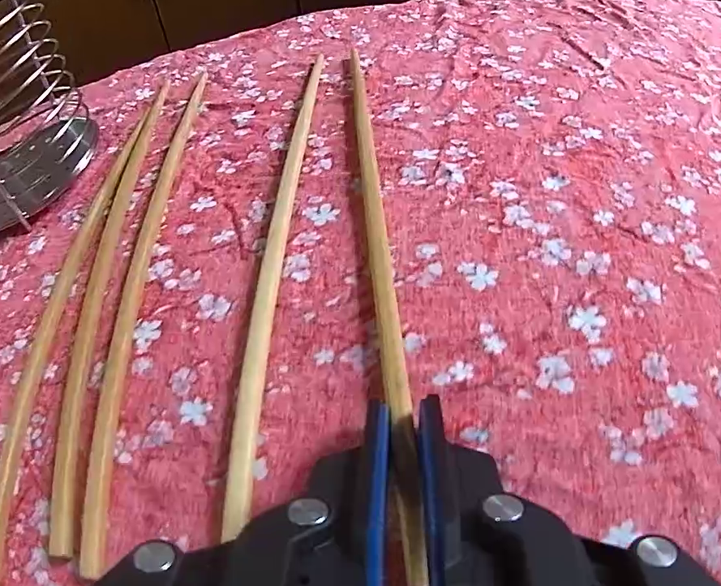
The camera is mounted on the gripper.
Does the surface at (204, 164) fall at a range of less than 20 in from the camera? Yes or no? Yes.
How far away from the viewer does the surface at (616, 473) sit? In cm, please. 11 cm.
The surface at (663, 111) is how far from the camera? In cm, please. 21 cm.
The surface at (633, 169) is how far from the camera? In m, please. 0.18 m.
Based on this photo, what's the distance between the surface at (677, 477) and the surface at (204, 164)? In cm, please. 22 cm.
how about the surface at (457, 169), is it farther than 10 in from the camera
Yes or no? No.
